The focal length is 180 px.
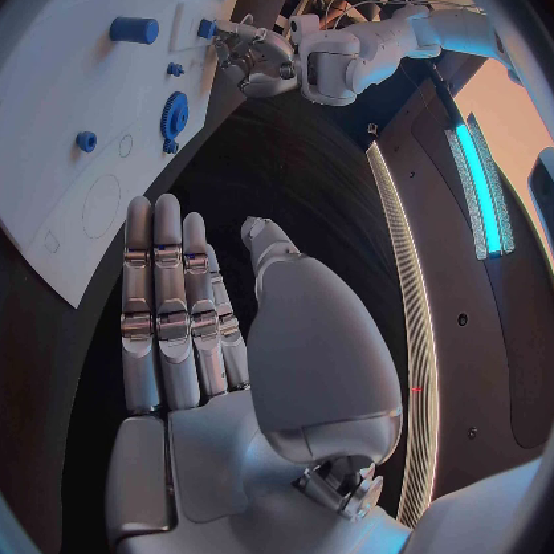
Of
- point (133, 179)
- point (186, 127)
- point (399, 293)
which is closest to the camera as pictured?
point (133, 179)

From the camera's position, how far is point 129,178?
0.17 meters

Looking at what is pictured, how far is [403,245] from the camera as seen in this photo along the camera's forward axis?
189.6 cm

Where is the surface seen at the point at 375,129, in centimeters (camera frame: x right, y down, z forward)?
(179.8, -209.7, 252.2)

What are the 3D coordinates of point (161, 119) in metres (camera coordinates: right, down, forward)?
(-0.155, -0.177, 0.176)

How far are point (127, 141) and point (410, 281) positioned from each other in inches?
91.11

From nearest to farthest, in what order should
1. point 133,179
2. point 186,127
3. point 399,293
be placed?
1. point 133,179
2. point 186,127
3. point 399,293

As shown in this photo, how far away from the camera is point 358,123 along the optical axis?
253.2cm

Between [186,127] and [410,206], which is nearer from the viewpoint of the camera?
[186,127]

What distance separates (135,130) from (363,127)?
11.706 feet

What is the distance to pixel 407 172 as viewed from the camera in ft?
6.39

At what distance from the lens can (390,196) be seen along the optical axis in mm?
2218

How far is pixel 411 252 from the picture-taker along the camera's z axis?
5.829ft

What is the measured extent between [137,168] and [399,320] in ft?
6.76

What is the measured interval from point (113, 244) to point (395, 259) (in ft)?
8.16

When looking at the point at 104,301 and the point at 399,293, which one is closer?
the point at 104,301

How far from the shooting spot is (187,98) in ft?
0.70

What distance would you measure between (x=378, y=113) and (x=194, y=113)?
3448mm

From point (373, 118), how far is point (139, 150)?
357.8 cm

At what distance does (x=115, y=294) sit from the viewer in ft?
0.76

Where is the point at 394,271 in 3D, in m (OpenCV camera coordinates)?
(1.350, -0.063, 1.812)

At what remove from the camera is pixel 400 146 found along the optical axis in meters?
2.09
